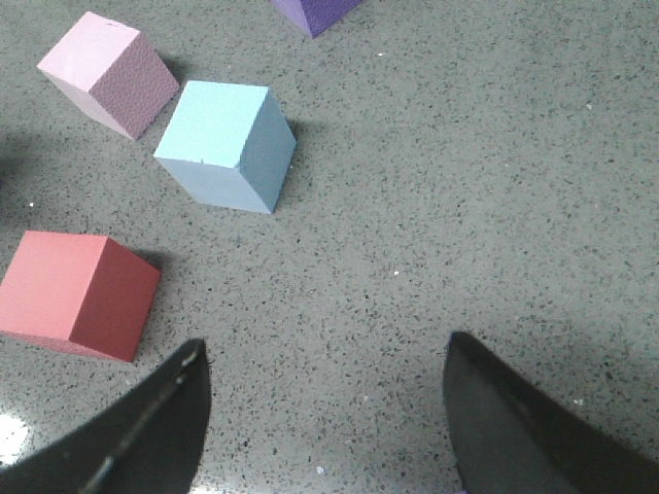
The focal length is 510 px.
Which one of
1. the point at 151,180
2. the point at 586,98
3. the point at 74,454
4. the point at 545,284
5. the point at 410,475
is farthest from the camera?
the point at 151,180

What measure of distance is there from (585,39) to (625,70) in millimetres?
36

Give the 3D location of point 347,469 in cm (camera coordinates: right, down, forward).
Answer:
(1.1, 12.4, 26.9)

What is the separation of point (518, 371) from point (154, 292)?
0.230 metres

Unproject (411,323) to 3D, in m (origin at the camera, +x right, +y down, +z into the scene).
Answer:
(0.049, 0.051, 0.294)

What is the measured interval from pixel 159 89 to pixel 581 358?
1.140 feet

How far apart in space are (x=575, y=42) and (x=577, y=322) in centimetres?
19.7

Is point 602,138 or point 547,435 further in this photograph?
point 602,138

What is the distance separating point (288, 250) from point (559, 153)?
7.11 inches

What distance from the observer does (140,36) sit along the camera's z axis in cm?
36.9

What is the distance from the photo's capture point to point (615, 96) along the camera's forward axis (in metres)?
0.326

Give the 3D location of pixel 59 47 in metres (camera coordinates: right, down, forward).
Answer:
(-0.199, -0.139, 0.380)

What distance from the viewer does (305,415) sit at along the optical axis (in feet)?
0.938

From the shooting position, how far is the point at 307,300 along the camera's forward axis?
315mm

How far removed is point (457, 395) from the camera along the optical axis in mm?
107

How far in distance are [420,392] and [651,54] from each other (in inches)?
10.43

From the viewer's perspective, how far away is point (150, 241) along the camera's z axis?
1.185 ft

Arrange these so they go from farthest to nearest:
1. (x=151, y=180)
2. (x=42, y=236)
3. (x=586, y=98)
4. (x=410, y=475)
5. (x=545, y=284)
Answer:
1. (x=151, y=180)
2. (x=586, y=98)
3. (x=42, y=236)
4. (x=545, y=284)
5. (x=410, y=475)

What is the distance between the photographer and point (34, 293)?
0.952 feet

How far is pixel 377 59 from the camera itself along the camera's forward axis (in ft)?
1.262

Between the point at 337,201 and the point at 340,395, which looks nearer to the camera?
the point at 340,395

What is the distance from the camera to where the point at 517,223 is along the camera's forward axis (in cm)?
30.4

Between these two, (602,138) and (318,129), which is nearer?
(602,138)
